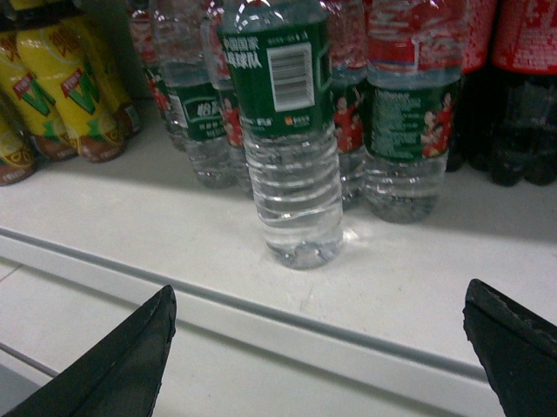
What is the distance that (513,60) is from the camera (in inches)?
10.00

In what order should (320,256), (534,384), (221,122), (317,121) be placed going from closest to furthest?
(534,384), (317,121), (320,256), (221,122)

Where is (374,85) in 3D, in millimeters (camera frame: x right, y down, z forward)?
(62, -92, 239)

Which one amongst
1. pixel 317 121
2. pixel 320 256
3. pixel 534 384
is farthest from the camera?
pixel 320 256

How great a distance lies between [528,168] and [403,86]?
0.156m

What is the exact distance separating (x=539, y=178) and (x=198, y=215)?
0.316 metres

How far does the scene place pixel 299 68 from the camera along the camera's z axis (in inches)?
6.92

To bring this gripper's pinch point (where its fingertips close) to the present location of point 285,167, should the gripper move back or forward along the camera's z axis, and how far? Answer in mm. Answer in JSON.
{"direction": "forward", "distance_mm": 111}

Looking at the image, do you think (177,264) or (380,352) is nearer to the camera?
(380,352)

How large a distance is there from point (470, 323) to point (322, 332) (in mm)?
151

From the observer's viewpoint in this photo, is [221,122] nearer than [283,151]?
No

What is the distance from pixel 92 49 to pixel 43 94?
8.6 cm

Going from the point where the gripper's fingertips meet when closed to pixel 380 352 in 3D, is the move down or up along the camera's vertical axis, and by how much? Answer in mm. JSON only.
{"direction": "down", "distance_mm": 62}

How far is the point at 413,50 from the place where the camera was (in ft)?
0.707

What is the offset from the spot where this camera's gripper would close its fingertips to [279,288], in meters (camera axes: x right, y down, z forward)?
(-0.013, 0.030, 0.159)

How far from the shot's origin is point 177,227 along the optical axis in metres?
0.341

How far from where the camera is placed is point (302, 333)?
9.26 inches

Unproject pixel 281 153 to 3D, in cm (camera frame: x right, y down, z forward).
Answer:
(-0.2, -3.8, 20.5)

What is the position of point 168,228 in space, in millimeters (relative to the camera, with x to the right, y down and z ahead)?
(-115, 10, 342)

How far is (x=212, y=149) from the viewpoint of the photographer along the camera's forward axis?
0.353 meters

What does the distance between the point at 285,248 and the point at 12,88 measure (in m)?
0.433

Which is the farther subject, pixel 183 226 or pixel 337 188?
pixel 183 226

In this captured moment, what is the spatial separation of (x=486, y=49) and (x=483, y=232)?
5.70 inches

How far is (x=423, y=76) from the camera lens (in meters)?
0.221

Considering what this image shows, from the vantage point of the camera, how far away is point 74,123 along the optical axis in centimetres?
44.4

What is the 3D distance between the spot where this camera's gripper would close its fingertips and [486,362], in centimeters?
4.7

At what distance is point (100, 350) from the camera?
7.4 centimetres
